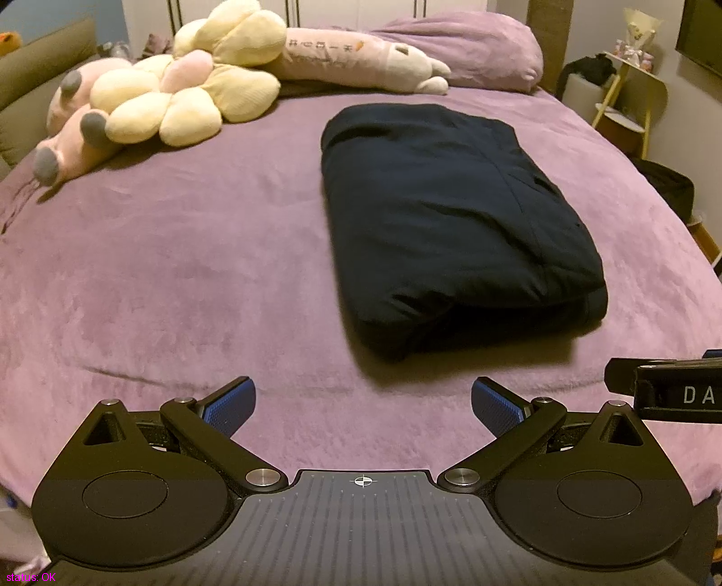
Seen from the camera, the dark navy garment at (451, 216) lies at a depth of 25.2 centimetres.
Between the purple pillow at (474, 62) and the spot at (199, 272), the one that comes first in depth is the spot at (199, 272).
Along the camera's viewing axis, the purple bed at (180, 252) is 38.5 centimetres out.
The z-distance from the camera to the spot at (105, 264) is 37.6 centimetres.
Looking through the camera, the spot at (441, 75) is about 73.6 centimetres away.
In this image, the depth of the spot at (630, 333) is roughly 28.1 centimetres.
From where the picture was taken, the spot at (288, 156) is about 53.0 centimetres away.
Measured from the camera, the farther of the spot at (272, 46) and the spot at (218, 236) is the spot at (272, 46).
